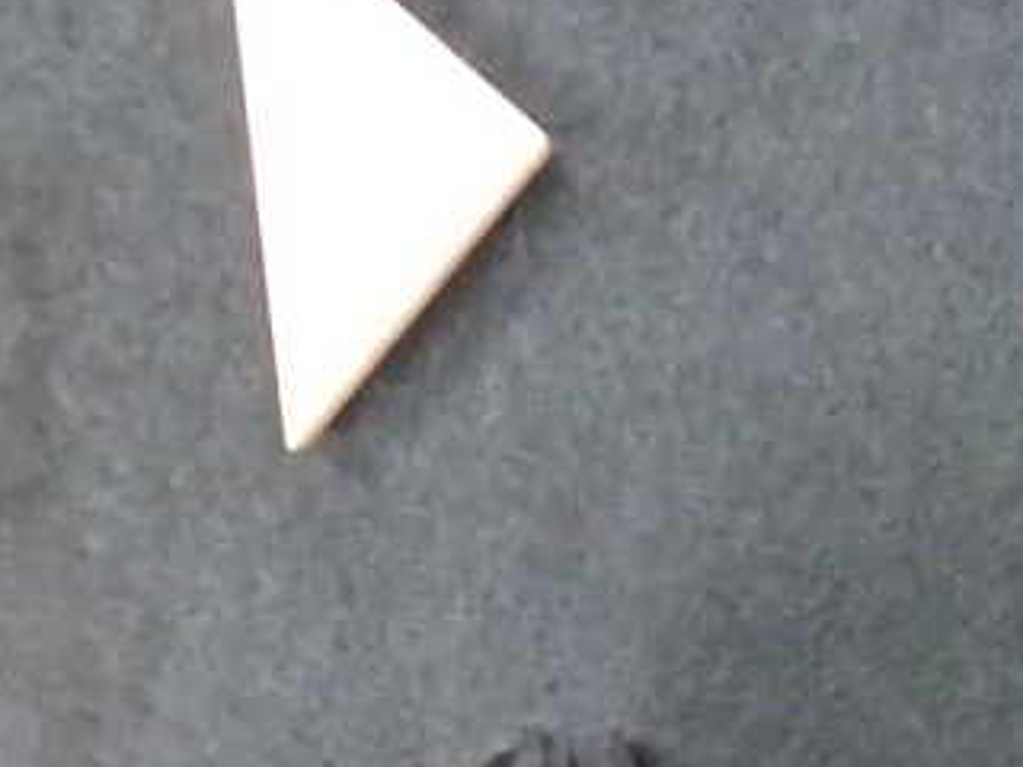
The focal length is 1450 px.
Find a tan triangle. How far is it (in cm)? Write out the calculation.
Position in the image: (362, 129)
Edge pixels: (252, 151), (531, 119)
Size in pixels = √((531 − 252)² + (151 − 119)²) = 281 px
True size ≈ 2.3 cm
Distance from the camera = focal length × true size ÷ size in pixels = 1450 × 2.3 ÷ 281 = 11.9 cm
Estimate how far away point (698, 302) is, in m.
0.132
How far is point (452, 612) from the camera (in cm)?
13.5
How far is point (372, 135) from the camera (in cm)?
12.1
